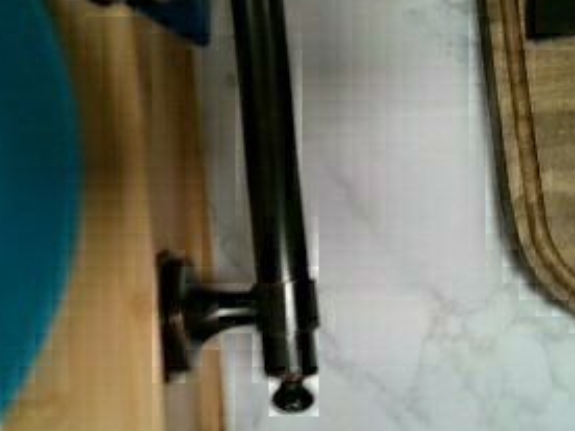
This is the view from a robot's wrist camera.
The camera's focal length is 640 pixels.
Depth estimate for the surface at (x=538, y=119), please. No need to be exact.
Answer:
Around 32 cm
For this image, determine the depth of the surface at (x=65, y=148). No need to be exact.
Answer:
Around 18 cm
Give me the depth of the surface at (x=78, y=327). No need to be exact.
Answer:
Around 20 cm
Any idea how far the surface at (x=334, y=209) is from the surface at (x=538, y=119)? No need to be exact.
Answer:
Around 11 cm
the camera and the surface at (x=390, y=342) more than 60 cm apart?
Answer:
No
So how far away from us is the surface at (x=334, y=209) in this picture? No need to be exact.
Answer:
Around 33 cm
